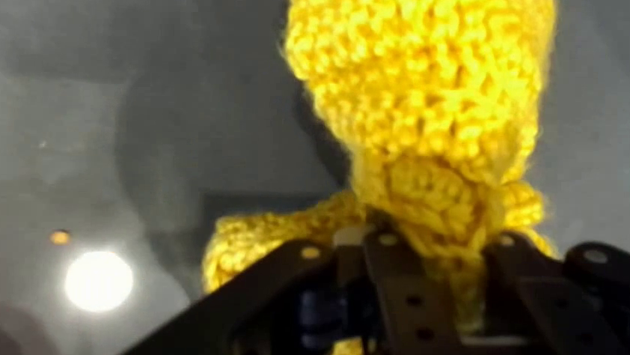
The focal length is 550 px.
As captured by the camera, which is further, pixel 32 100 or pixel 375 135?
pixel 32 100

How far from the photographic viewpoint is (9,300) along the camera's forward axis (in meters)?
0.23

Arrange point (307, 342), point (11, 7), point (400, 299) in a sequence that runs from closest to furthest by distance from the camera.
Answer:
point (400, 299)
point (307, 342)
point (11, 7)

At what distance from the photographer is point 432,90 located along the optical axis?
13.0 cm

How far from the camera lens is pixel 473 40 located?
0.13m

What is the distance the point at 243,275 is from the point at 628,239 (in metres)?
0.33

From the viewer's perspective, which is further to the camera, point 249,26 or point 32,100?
point 249,26

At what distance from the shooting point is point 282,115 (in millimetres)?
257

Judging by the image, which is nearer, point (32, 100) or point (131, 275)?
point (32, 100)

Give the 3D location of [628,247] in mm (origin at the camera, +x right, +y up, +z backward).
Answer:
(206, -46, -360)

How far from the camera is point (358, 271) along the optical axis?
0.12 m

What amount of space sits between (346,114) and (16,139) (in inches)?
5.98

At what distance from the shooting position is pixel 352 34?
13.5 cm

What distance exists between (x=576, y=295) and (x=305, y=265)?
0.170 ft

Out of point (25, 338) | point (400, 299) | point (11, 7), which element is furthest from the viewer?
point (25, 338)

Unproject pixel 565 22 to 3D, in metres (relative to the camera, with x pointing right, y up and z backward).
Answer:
(0.141, 0.088, -0.307)

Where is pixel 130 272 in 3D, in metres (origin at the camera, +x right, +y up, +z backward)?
(-0.082, -0.042, -0.246)

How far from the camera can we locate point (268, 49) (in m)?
0.25

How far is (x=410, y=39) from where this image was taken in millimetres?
131

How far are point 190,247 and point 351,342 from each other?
0.452 feet

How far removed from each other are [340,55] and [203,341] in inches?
3.03

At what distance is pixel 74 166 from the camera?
230 mm
